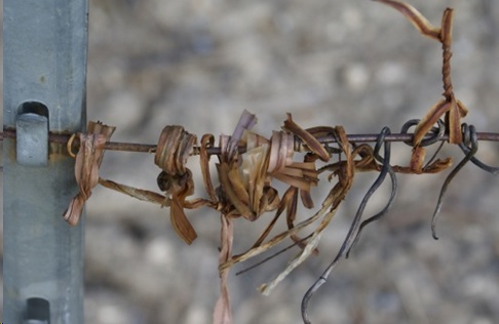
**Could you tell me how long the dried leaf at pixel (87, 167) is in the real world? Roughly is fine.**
Maybe 3 centimeters.

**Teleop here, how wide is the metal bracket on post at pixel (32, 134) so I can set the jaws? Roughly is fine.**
About 1 centimeter, judging by the image.

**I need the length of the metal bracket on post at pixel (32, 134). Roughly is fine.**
I'd guess 2 centimeters.

